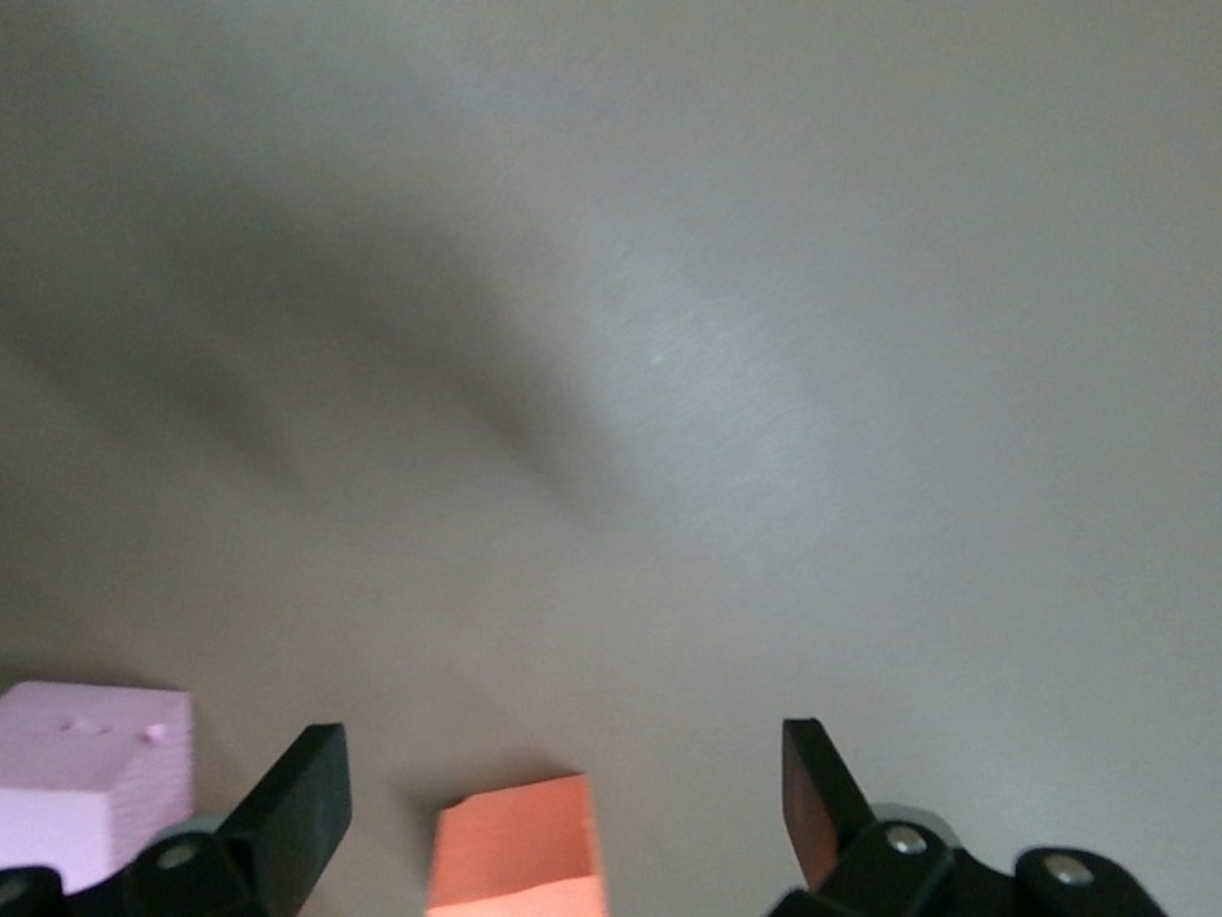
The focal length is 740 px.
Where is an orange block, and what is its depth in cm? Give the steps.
Pixel: (512, 849)
Endpoints: (434, 845), (598, 845)
Apparent size = 598 - 434 = 164 px
Actual size ≈ 6.7 cm
Distance from the camera = focal length * actual size / apparent size = 740 * 6.7 / 164 = 30.2 cm
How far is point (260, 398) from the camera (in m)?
0.266
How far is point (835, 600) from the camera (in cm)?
31.0
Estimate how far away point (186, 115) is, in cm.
24.2
